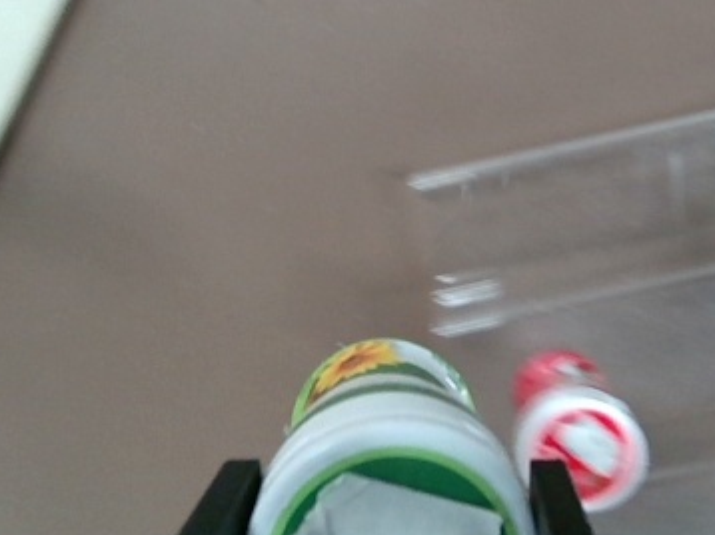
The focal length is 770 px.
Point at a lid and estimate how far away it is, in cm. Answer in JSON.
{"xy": [586, 430], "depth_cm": 34.6}
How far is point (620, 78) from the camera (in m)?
0.499
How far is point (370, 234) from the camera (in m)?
0.514
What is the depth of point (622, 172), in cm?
50.5
